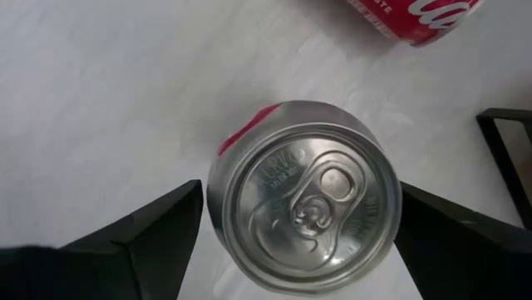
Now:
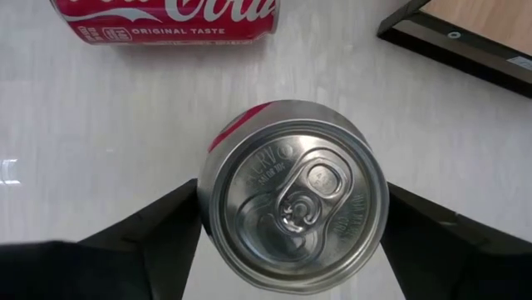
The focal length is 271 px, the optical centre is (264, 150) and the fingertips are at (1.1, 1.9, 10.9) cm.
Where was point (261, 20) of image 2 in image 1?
[425, 28]
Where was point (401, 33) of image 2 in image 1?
[495, 129]
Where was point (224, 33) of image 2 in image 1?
[386, 14]
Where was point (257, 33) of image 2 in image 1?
[407, 36]
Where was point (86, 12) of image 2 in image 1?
out of view
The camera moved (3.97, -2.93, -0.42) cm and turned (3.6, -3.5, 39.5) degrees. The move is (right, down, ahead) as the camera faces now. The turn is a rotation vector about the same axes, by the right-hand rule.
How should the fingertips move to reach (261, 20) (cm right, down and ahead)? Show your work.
Same point in image 1: (425, 28)
Lens distortion: small
Without the rotation = (425, 28) rotated by (-3.6, 3.5, -39.5) degrees = (331, -34)
Disparity in x = 331 - 261 = 70 px
Pixels from centre = 331 - 264 = 67 px
Depth = (focal length * move right - pixels from centre * move ahead) / disparity = (271 * 3.97 - 67 * (-0.42)) / 70 = (1075.87 - (-28.14)) / 70 = 1104.01 / 70 = 15.8 cm
Right of the camera = (x - centre x) * depth / focal length = (261 - 264) * 15.8 / 271 = -0.2 cm
Down from the camera = (y - centre y) * depth / focal length = (20 - 150) * 15.8 / 271 = -7.6 cm
Offset = (right, down, depth) - fingertips = (-0.2, -7.6, 15.8) - (1.1, 1.9, 10.9) = (-1.3, -9.5, 4.9) cm
Between the fingers? no
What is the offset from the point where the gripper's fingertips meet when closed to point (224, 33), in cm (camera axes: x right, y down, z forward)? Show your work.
Same point in image 1: (386, 14)
Lens distortion: small
Without the rotation = (386, 14) rotated by (-3.6, 3.5, -39.5) degrees = (292, -19)
Disparity in x = 292 - 224 = 68 px
Pixels from centre = 292 - 264 = 28 px
Depth = (focal length * move right - pixels from centre * move ahead) / disparity = (271 * 3.97 - 28 * (-0.42)) / 68 = (1075.87 - (-11.76)) / 68 = 1087.63 / 68 = 16.0 cm
Right of the camera = (x - centre x) * depth / focal length = (224 - 264) * 16.0 / 271 = -2.4 cm
Down from the camera = (y - centre y) * depth / focal length = (33 - 150) * 16.0 / 271 = -6.9 cm
Offset = (right, down, depth) - fingertips = (-2.4, -6.9, 16.0) - (1.1, 1.9, 10.9) = (-3.5, -8.8, 5.1) cm
Between the fingers? no
